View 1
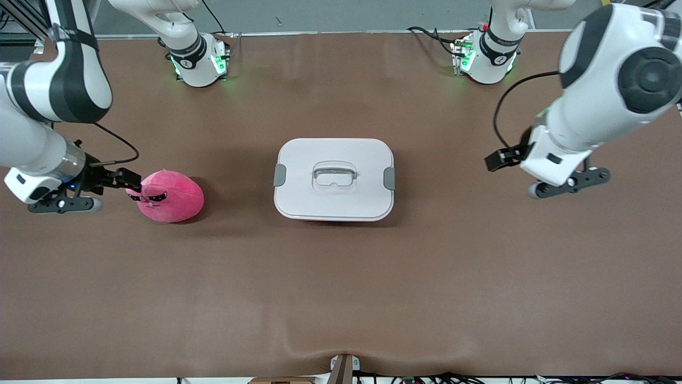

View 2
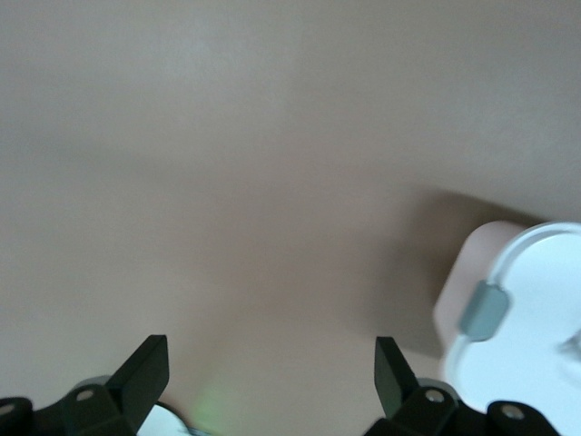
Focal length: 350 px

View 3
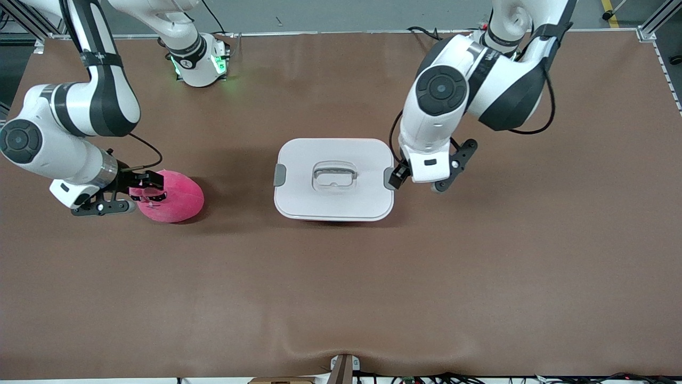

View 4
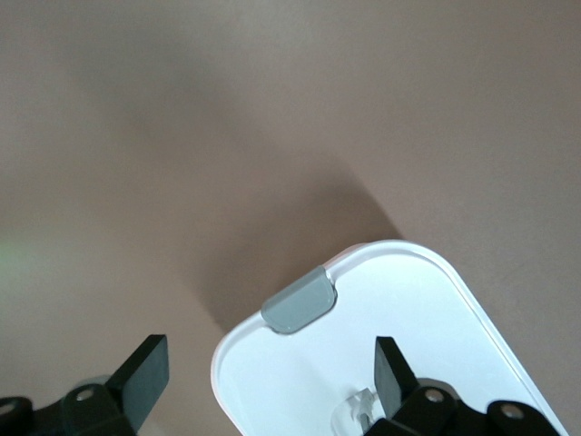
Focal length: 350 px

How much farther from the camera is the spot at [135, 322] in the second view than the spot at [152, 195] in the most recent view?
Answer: 15.4 centimeters
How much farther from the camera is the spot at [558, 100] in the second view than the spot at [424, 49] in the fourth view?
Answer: 6.4 centimeters
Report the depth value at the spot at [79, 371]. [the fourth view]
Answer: 51.8 centimeters
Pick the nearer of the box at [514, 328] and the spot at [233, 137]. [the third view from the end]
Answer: The box at [514, 328]
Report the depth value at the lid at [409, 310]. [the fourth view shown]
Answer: 28.2 centimeters
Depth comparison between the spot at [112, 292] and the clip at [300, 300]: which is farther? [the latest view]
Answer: The spot at [112, 292]
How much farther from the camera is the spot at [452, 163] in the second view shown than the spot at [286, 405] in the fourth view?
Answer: 16.9 centimeters
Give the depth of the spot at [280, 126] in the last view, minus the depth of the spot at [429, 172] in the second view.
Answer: -7.0 centimeters
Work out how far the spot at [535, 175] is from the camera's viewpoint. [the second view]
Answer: 47.4 centimeters
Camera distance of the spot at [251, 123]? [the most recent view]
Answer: 42.1 centimeters
